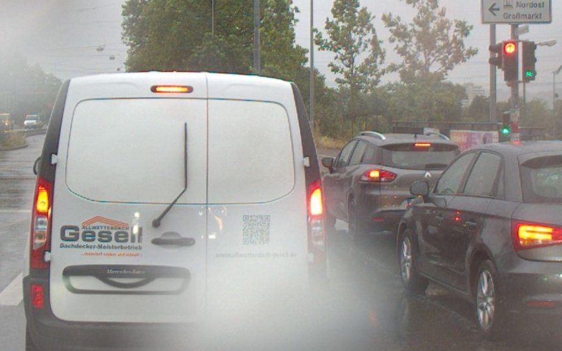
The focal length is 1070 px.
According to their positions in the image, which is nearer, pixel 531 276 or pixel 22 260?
pixel 22 260

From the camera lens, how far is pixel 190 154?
5.73m

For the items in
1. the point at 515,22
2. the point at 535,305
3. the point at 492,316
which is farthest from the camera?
the point at 515,22

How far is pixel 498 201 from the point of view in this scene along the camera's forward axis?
299 inches

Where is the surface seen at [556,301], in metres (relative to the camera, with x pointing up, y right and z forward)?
(-0.81, 1.86, 7.42)

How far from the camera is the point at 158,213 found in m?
5.74

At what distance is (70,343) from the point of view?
18.5 ft

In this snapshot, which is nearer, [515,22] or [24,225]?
[24,225]

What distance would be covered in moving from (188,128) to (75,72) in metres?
0.68

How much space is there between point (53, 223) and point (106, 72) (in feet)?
2.73

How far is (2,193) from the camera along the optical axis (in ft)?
18.7

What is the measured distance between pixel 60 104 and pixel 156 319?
4.03ft

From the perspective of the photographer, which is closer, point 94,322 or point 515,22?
point 94,322

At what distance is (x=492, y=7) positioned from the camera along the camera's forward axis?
23.4 metres

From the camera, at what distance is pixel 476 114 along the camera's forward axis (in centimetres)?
2375

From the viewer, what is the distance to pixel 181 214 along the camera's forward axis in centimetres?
573

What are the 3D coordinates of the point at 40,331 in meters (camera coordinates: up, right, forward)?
(-0.79, -1.28, 5.63)

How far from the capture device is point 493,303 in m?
7.92

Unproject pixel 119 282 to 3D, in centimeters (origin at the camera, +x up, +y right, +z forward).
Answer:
(-55, -87, 576)

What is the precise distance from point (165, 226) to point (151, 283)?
316 millimetres

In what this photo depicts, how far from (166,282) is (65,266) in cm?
55

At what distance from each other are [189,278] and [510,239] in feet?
8.98

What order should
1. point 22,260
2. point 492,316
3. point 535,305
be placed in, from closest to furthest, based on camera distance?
point 22,260
point 535,305
point 492,316
